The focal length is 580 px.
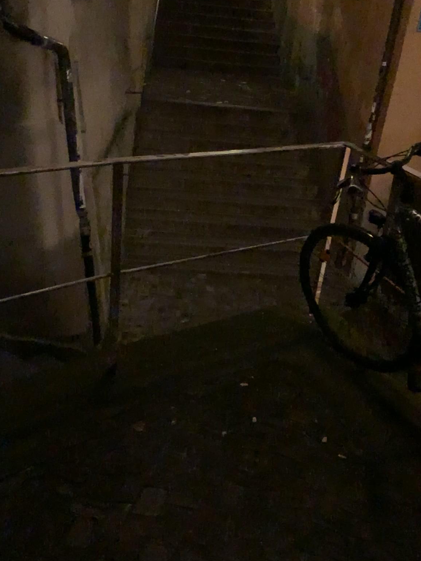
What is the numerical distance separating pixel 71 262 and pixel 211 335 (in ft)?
6.00

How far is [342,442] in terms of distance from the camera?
2171mm

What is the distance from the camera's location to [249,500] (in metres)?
1.88

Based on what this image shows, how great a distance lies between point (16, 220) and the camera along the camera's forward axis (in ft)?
12.0

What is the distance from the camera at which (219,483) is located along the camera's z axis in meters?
1.93

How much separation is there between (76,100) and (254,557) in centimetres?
310

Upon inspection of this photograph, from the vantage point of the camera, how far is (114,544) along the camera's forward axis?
169cm

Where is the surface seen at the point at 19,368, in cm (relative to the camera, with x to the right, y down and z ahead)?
(-97, 45, 300)

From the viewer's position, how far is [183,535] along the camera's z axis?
5.71 ft

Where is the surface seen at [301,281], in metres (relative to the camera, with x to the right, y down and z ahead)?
(0.42, 0.00, 2.70)

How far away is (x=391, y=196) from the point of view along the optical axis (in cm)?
227

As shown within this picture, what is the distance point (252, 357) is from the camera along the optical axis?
8.58 ft

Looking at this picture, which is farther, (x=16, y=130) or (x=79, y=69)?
(x=79, y=69)

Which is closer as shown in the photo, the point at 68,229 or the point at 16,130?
the point at 16,130

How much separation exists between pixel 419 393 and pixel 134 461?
1174 millimetres

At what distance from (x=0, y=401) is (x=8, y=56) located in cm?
196

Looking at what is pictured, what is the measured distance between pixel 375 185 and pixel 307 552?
1.41 metres

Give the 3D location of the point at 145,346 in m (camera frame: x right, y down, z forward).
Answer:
(-0.29, 0.30, 2.61)

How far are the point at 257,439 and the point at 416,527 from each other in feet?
1.96

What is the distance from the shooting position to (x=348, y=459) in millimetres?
2094
